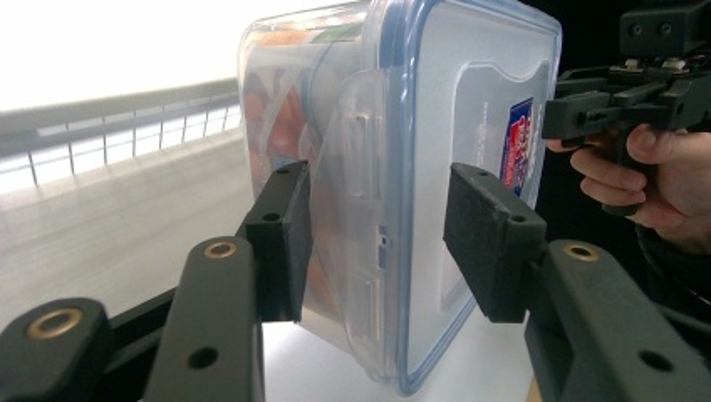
distance camera to the point at (591,159)	280mm
the point at (638,39) vs the blue-rimmed lid @ (468,108) farther	the point at (638,39)
camera-to-point at (406,180) distance	101mm
closest to lens, the point at (510,302) or the point at (317,211)	the point at (510,302)
depth at the point at (574,260)	71mm
